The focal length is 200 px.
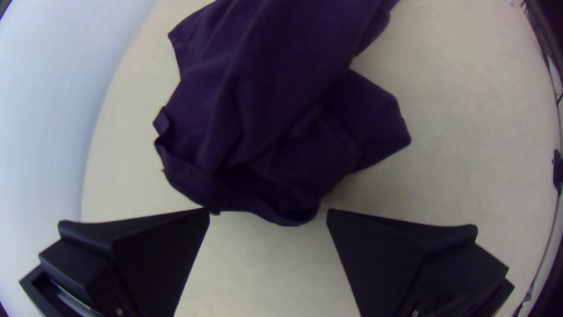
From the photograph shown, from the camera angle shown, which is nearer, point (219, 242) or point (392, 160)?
point (392, 160)

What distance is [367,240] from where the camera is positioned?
0.225 ft

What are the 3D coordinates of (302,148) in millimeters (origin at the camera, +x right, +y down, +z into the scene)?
(20, -7, 110)

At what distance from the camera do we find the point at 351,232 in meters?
0.082

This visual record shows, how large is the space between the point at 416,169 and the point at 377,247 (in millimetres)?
86

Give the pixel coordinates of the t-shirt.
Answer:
[263, 112]

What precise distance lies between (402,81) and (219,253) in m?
0.208

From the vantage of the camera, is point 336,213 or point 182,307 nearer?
point 336,213

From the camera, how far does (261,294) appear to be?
0.144 metres

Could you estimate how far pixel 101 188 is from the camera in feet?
0.846

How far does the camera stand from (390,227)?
0.057 meters

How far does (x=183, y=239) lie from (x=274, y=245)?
84 mm

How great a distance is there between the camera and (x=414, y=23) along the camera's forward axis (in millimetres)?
117

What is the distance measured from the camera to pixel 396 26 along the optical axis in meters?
0.124

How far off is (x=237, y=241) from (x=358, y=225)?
0.357 feet

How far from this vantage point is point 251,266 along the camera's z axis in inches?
5.90

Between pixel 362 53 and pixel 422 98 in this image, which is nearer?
pixel 422 98

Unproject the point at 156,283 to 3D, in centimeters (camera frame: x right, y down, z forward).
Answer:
(-4.0, 4.4, 5.6)
